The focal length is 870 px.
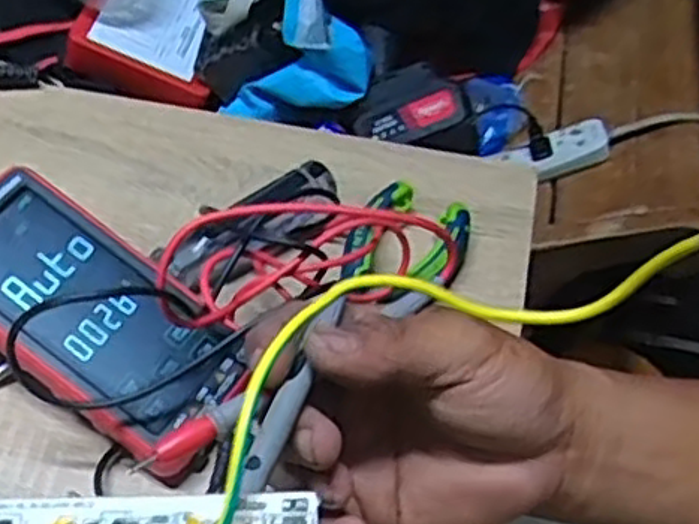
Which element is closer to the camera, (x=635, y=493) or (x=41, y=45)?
(x=635, y=493)

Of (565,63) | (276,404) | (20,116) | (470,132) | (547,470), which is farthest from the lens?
(565,63)

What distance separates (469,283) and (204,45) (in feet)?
1.893

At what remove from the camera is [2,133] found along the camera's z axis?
487 millimetres

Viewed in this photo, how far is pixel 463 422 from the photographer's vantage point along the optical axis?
0.321 m

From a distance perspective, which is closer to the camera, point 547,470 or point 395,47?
point 547,470

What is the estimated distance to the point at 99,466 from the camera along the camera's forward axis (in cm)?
36.8

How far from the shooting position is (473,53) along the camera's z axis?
1.036 metres

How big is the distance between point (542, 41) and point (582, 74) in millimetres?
72

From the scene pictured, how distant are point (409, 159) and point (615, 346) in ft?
2.399

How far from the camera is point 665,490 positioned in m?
0.370

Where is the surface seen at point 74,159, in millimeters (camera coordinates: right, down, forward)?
(-155, -57, 482)

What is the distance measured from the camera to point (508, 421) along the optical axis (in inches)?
12.65

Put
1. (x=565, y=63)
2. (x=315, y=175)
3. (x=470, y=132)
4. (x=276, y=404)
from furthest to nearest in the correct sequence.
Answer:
(x=565, y=63), (x=470, y=132), (x=315, y=175), (x=276, y=404)

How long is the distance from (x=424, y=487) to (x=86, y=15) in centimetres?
76.7

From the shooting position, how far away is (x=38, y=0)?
3.370ft

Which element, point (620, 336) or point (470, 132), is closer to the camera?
point (470, 132)

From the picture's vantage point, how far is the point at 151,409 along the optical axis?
1.180ft

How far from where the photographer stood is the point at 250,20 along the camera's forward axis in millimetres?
905

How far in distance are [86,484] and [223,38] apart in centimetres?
64.6

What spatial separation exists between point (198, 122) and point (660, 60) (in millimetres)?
578

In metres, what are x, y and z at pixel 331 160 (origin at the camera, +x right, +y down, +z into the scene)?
(-0.012, -0.055, 0.501)

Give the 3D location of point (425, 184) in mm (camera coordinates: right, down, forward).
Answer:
(39, -40, 494)
